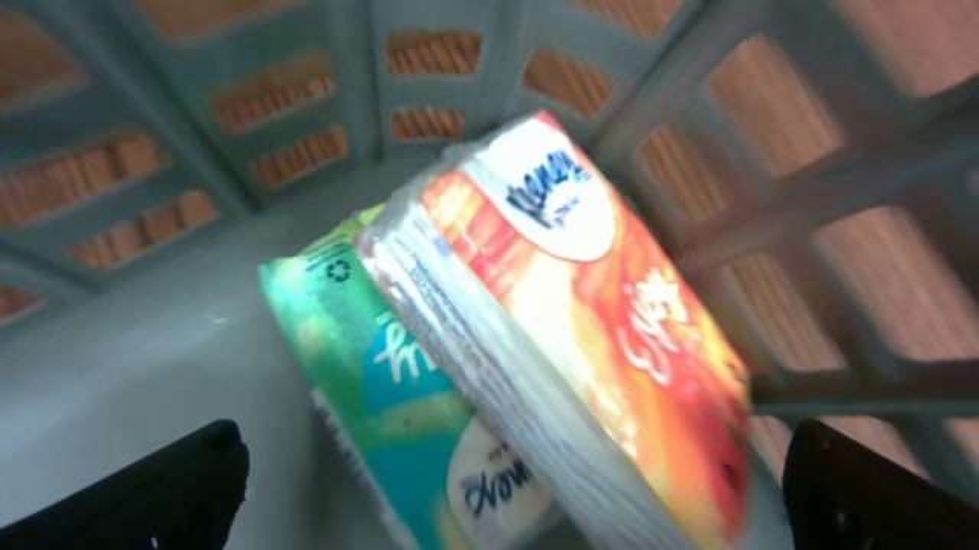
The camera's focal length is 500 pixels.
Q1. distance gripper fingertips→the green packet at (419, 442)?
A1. 1.4 centimeters

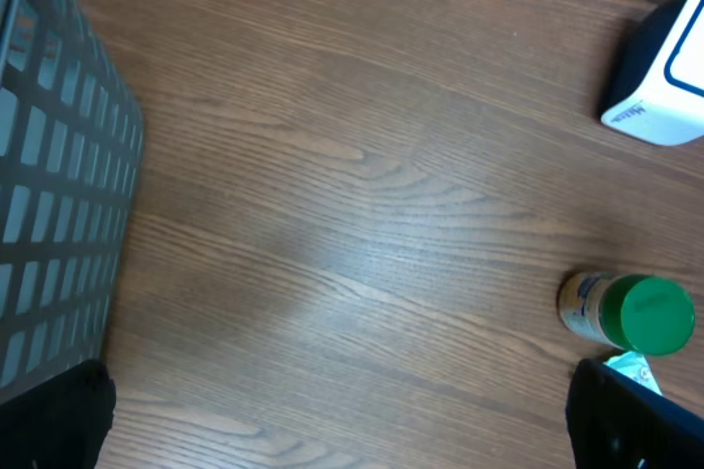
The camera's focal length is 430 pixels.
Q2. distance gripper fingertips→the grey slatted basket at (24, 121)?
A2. 16.4 centimeters

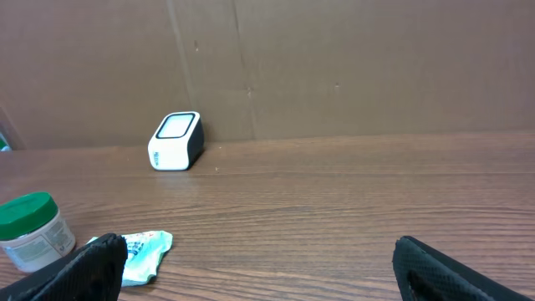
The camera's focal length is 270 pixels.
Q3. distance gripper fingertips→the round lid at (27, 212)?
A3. 37.7 centimeters

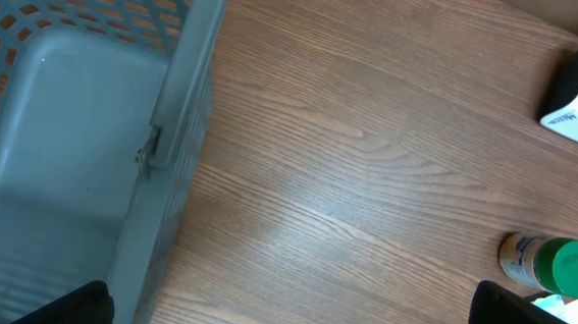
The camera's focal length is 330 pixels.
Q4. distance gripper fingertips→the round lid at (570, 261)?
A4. 43.0 centimeters

